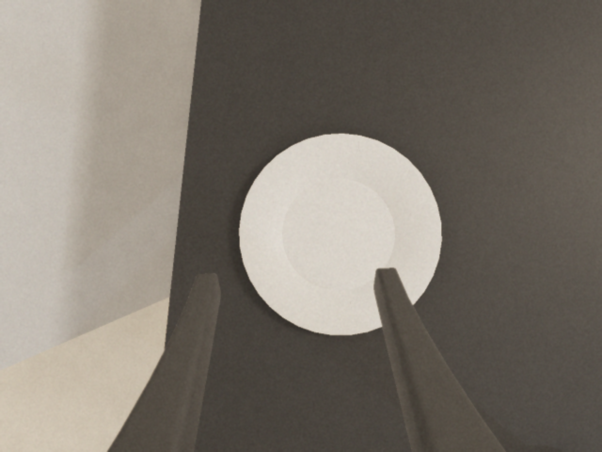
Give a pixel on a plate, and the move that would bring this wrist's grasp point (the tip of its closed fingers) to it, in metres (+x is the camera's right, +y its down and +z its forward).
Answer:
[338, 231], offset (0.042, -0.012, 0.297)

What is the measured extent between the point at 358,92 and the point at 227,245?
0.222 meters

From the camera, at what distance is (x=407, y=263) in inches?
16.15

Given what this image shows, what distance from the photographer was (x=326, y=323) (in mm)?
419

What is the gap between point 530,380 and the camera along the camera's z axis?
407 millimetres

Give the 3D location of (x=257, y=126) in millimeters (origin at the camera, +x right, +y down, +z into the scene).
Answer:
(-49, -111, 438)

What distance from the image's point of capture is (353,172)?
419mm

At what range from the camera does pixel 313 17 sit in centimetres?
42.8

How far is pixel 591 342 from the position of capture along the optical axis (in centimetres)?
39.9

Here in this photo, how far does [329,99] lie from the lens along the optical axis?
0.427 meters

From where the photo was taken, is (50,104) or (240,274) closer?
(240,274)

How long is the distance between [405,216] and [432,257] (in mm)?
50

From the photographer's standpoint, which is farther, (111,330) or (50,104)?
(111,330)

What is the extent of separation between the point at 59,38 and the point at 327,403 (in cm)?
71.4

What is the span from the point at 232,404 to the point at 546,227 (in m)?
0.390

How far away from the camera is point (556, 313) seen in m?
0.403

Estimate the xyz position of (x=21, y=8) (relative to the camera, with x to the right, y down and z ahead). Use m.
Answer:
(-0.418, -0.324, 0.585)

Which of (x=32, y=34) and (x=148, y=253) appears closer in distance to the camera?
(x=32, y=34)
